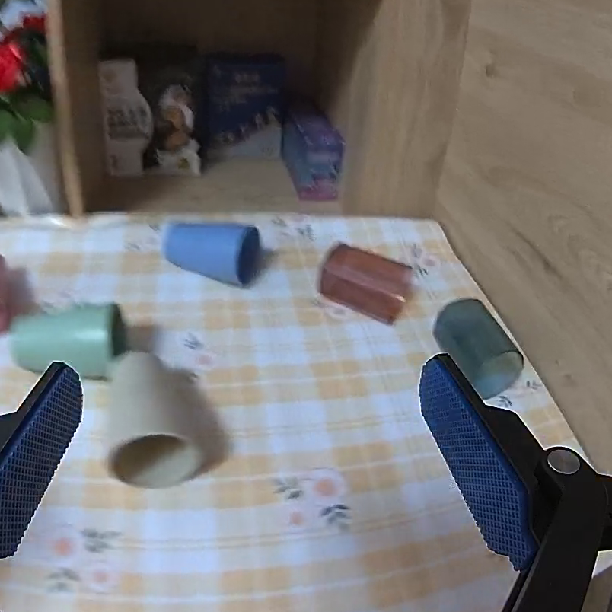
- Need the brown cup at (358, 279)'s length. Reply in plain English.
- The physical length of the brown cup at (358, 279) comes to roughly 10.1 centimetres.
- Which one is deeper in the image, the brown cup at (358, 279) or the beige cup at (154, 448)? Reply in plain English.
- Of the pair the beige cup at (154, 448) and the brown cup at (358, 279), the one farther out is the brown cup.
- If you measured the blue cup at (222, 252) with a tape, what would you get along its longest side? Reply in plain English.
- The estimated length of the blue cup at (222, 252) is 11.8 centimetres.
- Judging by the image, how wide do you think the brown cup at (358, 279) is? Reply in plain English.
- The brown cup at (358, 279) is roughly 6.7 centimetres across.
